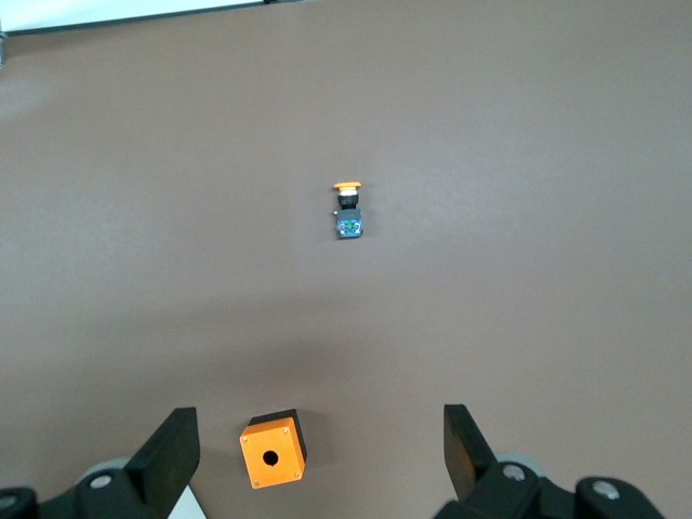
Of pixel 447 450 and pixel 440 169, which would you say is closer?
pixel 447 450

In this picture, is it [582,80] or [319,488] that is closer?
[582,80]

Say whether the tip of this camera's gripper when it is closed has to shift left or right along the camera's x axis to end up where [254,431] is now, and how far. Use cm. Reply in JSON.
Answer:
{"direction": "left", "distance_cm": 12.0}

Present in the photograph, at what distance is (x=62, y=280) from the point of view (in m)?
0.632

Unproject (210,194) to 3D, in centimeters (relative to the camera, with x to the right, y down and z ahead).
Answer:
(-20.4, -9.9, 61.7)

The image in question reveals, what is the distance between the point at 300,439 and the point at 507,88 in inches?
23.19

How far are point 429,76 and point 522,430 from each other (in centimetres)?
53.7

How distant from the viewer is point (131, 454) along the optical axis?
25.33 inches

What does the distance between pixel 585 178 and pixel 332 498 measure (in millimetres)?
606

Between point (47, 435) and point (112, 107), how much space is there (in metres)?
0.515

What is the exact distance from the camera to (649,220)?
59.4 centimetres

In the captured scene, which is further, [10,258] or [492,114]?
[10,258]

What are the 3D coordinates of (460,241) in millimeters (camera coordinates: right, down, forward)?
(161, -28, 607)

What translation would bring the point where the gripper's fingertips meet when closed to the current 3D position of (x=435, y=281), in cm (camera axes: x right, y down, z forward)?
(13.7, -3.0, 44.8)

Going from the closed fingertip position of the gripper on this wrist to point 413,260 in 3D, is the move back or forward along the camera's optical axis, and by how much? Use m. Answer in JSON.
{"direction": "forward", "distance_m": 0.447}

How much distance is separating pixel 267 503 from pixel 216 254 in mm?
391

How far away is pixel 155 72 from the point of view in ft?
1.999

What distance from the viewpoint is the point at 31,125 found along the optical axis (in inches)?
24.42

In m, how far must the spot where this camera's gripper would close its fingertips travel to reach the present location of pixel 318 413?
0.497

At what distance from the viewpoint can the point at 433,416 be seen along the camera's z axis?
62.4 cm

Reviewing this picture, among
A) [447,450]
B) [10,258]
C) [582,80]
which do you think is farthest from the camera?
[10,258]

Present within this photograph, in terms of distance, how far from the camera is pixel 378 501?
0.635 metres

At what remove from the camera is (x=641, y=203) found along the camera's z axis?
23.35 inches

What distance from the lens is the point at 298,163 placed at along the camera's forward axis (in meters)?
0.609

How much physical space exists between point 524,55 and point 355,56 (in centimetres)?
24.0

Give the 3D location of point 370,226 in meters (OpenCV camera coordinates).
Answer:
(0.032, -0.051, 0.611)

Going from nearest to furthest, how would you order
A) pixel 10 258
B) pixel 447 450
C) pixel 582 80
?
pixel 447 450, pixel 582 80, pixel 10 258
